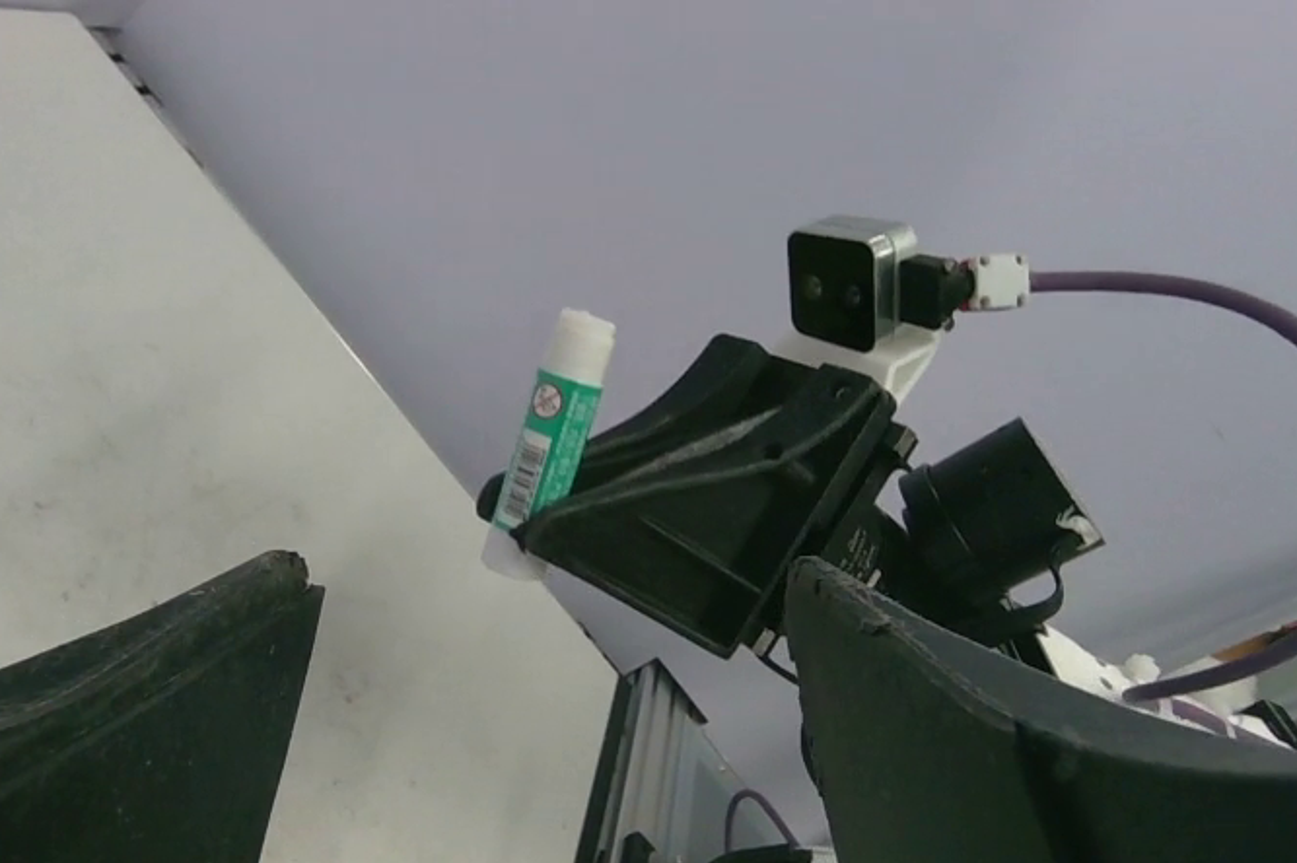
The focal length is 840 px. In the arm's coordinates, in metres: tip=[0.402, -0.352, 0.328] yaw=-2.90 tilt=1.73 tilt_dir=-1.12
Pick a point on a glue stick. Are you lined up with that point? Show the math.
Glue stick: at (562, 407)
Spot straight below the gripper: below the picture
Offset right in the picture ≈ 0.015 m
Offset up in the picture ≈ 0.086 m
Picture right, in the arm's axes = (cos(yaw), sin(yaw)) = (cos(-2.90), sin(-2.90)) = (-0.971, -0.239)
Picture up, in the arm's axes = (-sin(yaw), cos(yaw)) = (0.239, -0.971)
Move = offset right × picture right + offset up × picture up = 0.015 × (-0.971, -0.239) + 0.086 × (0.239, -0.971) = (0.006, -0.087) m
Target = tip + move = (0.402, -0.352) + (0.006, -0.087) = (0.408, -0.439) m
Length of the move = √(0.006² + (-0.087)²) = 0.087 m
Lined up (within 0.02 m)? 0.087 ≥ 0.02, so no
